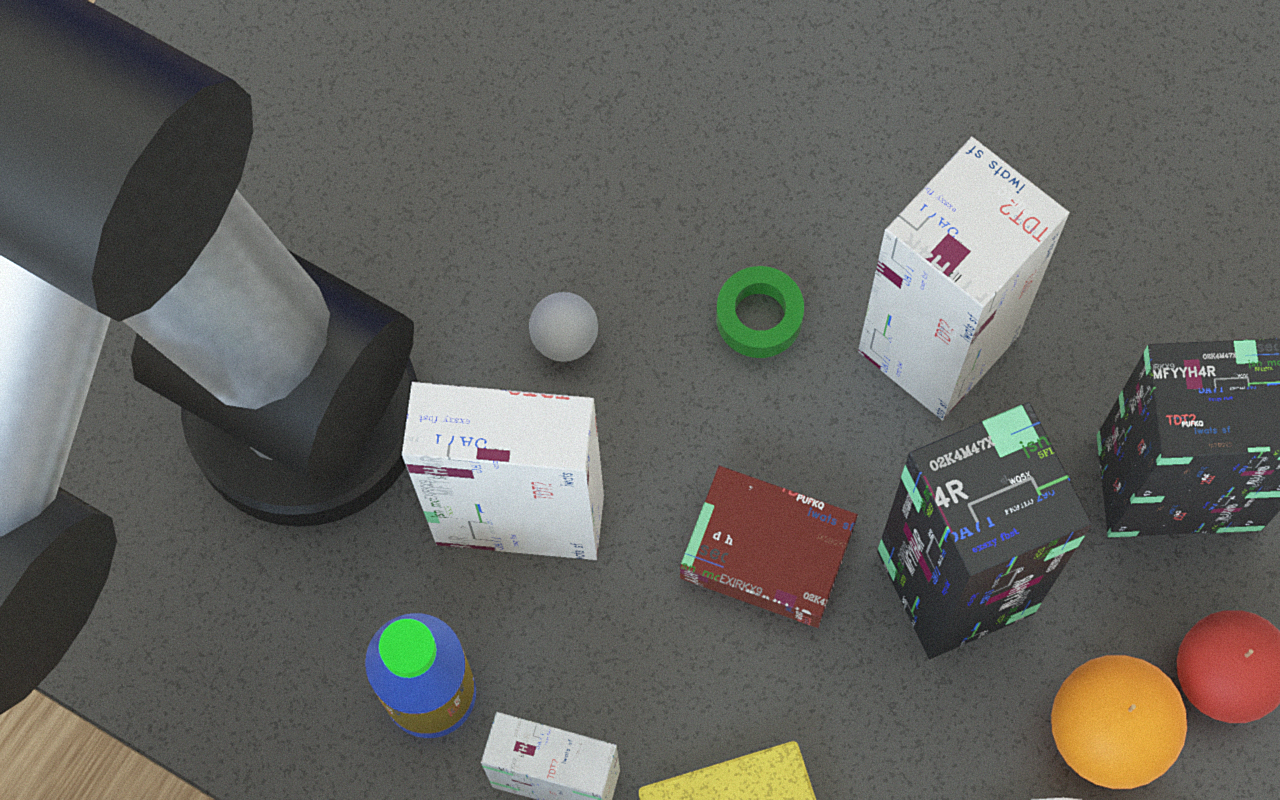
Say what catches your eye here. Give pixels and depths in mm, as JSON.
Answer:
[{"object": "ball", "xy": [563, 326], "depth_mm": 1405}]

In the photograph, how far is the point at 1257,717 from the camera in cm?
132.9

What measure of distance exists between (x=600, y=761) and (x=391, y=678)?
0.124 m

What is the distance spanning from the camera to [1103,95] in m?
1.495

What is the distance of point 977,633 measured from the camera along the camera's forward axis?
136.2 centimetres

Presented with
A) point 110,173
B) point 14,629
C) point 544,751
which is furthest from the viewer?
point 544,751

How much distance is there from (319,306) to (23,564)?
0.275 metres

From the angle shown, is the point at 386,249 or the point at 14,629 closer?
the point at 14,629

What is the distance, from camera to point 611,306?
1453 millimetres

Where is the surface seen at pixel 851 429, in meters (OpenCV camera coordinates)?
(0.131, 0.018, 1.425)

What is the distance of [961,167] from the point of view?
4.148 ft

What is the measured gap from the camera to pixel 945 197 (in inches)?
49.55

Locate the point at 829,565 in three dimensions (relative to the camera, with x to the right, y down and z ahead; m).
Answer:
(0.113, 0.098, 1.368)

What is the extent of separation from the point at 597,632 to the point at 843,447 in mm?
191

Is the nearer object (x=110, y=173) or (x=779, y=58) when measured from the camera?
(x=110, y=173)

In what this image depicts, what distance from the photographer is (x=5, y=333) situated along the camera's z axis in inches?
37.54

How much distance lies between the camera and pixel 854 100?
1.496 metres

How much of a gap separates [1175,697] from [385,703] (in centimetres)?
44.8
